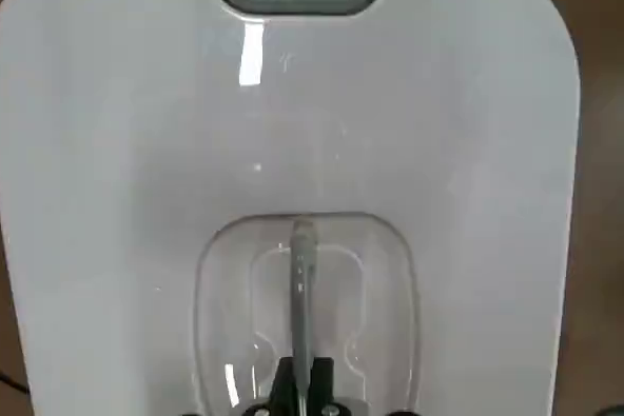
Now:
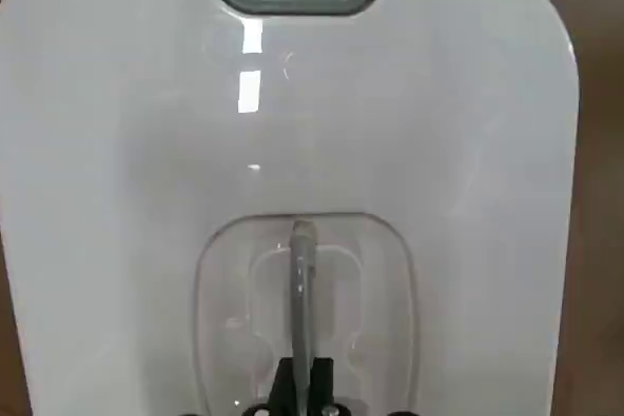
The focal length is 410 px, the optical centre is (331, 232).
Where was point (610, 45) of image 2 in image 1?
out of view
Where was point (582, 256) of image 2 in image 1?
[584, 192]
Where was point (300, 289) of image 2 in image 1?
moved
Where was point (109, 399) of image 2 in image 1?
out of view
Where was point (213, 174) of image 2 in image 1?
out of view
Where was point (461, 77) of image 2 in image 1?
out of view
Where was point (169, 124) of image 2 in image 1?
out of view
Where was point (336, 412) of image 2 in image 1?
on the gripper
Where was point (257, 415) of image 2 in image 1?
on the gripper
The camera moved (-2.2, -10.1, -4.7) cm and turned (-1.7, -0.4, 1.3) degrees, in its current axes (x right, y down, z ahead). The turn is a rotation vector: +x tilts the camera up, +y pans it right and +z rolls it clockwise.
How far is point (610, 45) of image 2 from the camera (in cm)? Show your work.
In image 1: out of view, so can't triangulate
Depth ≈ 47.0 cm
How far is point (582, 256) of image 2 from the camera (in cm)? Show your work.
In image 1: (584, 192)
Lens distortion: small
With the camera's turn undone = (584, 192) rotated by (1.7, 0.4, -1.3) degrees = (588, 174)
Disparity in y = 174 − 256 = -82 px
Pixels from centre = 174 − 232 = -58 px
Depth = (focal length × move down − pixels from centre × move ahead) / disparity = (410 × (-10.1) − (-58) × (-4.7)) / (-82) = (-4141 − 272.6) / (-82) = -4413.6 / (-82) = 53.8 cm
